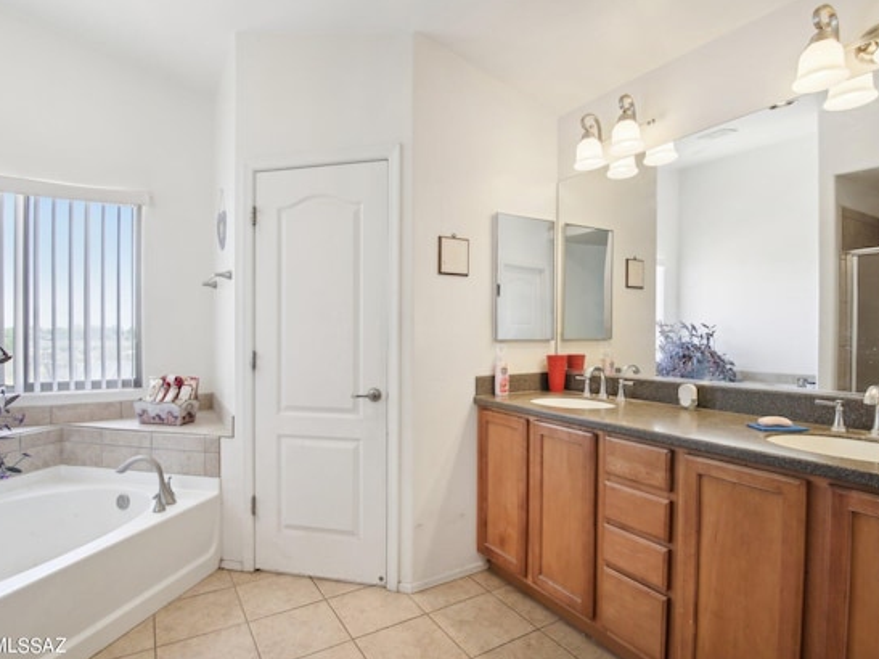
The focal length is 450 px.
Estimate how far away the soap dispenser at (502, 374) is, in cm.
240.2
